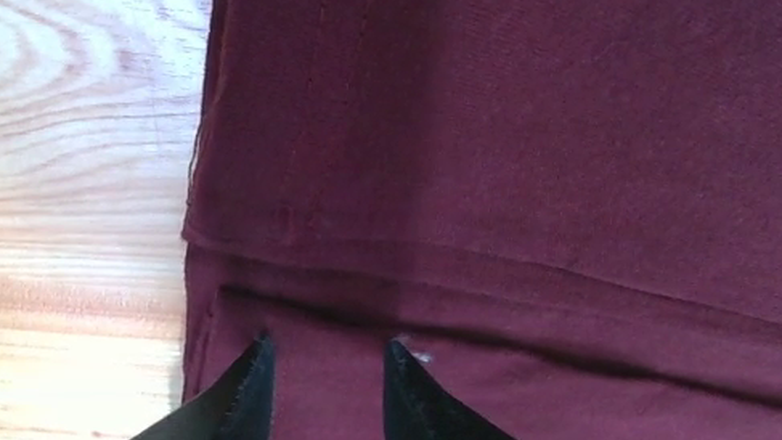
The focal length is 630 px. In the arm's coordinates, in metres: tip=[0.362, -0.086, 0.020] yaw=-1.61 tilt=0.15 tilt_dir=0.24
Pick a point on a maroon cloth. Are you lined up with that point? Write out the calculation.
Maroon cloth: at (519, 127)
Spot straight below the gripper: (327, 350)
Gap right in the image: about 0.033 m
Gap up in the image: about 0.061 m
Image right, in the arm's axes = (cos(yaw), sin(yaw)) = (cos(-1.61), sin(-1.61)) = (-0.039, -0.999)
Image up, in the arm's axes = (-sin(yaw), cos(yaw)) = (0.999, -0.039)
Move = gap right * image right + gap up * image up = 0.033 * (-0.039, -0.999) + 0.061 * (0.999, -0.039) = (0.060, -0.035) m
New position = tip + move = (0.362, -0.086) + (0.060, -0.035) = (0.422, -0.121) m
Distance to move = sqrt(0.060^2 + (-0.035)^2) = 0.069 m
Lined up (within 0.02 m)? 0.069 >= 0.02, so no
